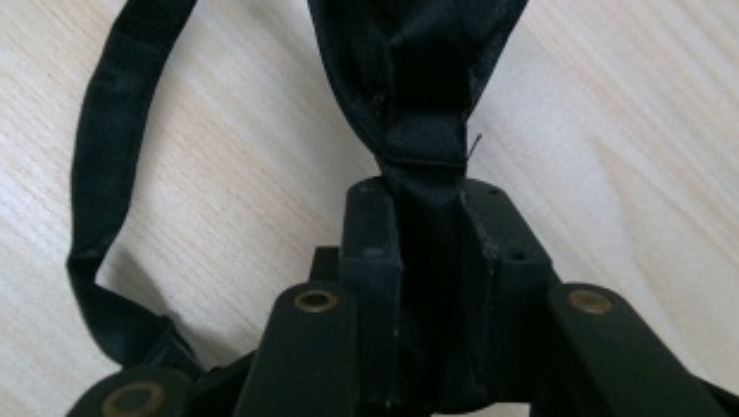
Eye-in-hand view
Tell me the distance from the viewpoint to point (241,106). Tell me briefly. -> Close to 13 centimetres.
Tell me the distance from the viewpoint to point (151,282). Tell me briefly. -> Close to 13 centimetres.
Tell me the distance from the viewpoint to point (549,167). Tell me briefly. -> Close to 15 centimetres.
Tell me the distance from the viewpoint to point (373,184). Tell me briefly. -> Close to 10 centimetres.
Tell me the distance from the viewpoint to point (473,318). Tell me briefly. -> Close to 8 centimetres.
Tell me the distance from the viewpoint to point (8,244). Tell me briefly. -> Close to 13 centimetres.
